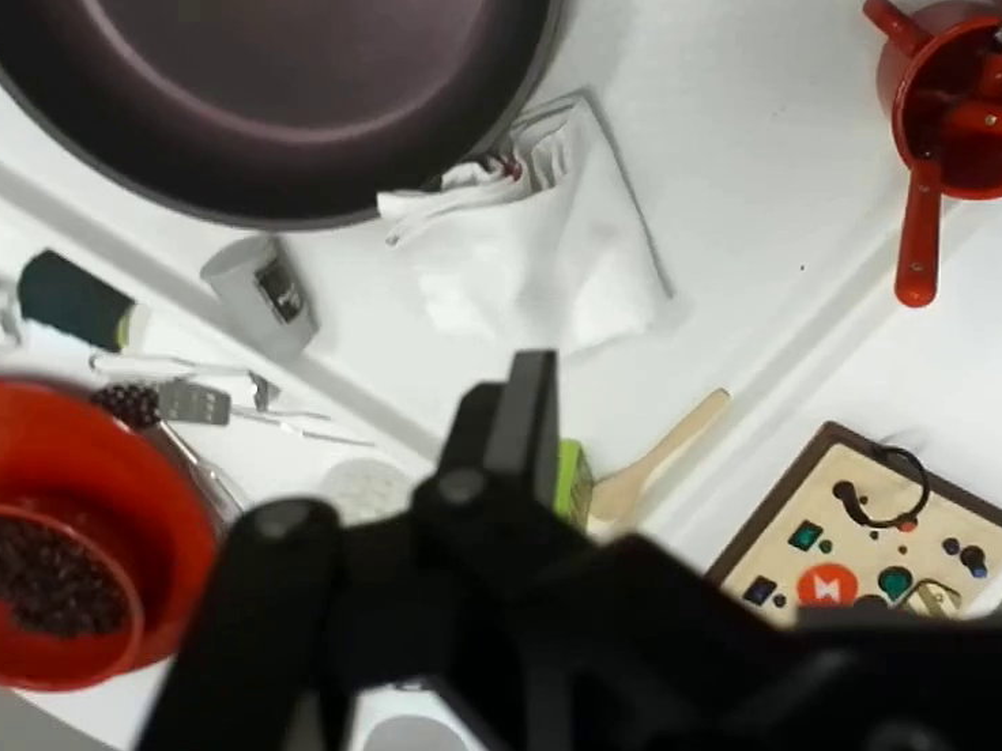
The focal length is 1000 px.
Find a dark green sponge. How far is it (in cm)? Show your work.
Location: (68, 299)
Opposite edges: (19, 276), (129, 322)
Size in pixels = sqrt((129 - 19)**2 + (322 - 276)**2) = 119 px
Actual size ~ 7.3 cm
Distance from the camera = focal length * actual size / size in pixels = 1000 * 7.3 / 119 = 61.3 cm
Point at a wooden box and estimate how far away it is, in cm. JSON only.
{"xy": [854, 544], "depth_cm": 64.2}
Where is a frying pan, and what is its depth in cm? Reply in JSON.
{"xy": [243, 26], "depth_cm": 55.0}
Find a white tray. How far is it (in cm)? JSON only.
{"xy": [758, 80], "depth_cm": 54.6}
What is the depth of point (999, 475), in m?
0.641
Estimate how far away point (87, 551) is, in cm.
67.7
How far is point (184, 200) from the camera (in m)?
0.540
